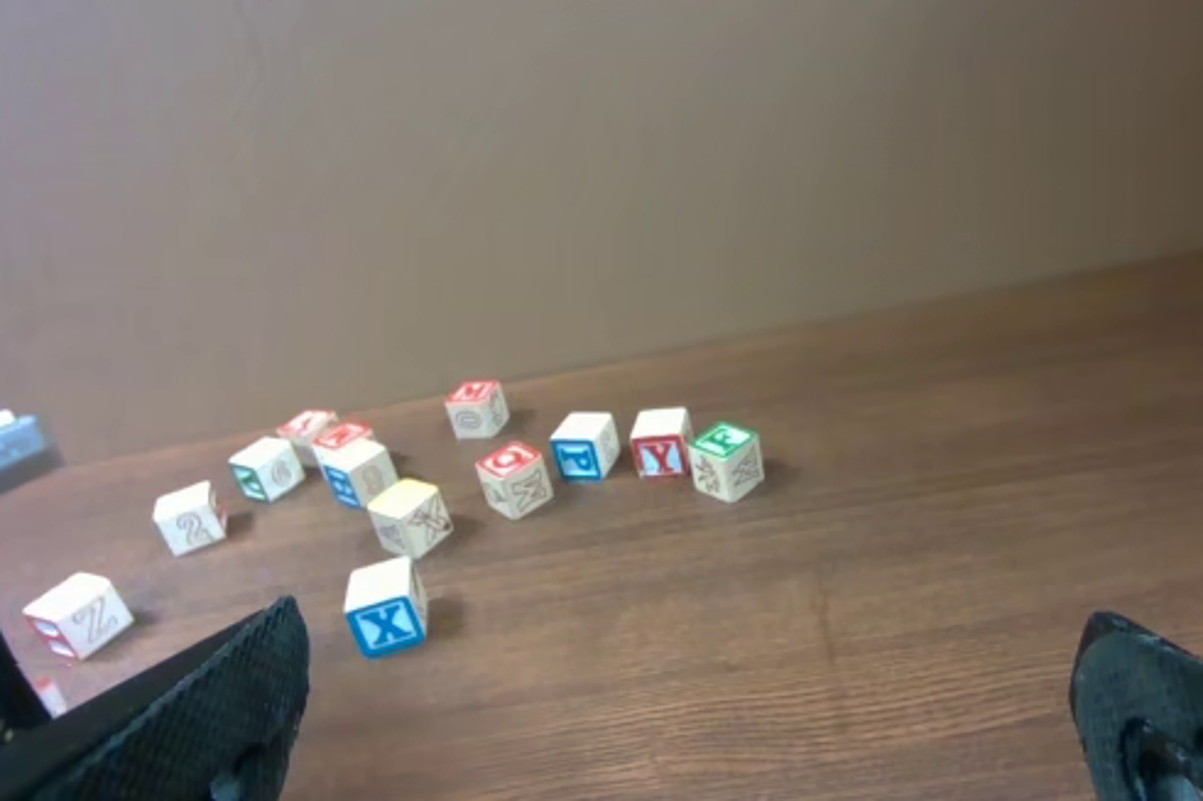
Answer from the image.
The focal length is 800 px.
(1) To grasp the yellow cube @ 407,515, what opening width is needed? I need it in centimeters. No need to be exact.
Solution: Maybe 4 cm.
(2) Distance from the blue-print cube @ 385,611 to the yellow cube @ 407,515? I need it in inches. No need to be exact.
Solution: It comes to 3 in.
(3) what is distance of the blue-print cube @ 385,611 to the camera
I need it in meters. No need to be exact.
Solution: I'd estimate 0.37 m.
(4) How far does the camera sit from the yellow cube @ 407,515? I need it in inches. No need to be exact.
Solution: Looks like 17 in.
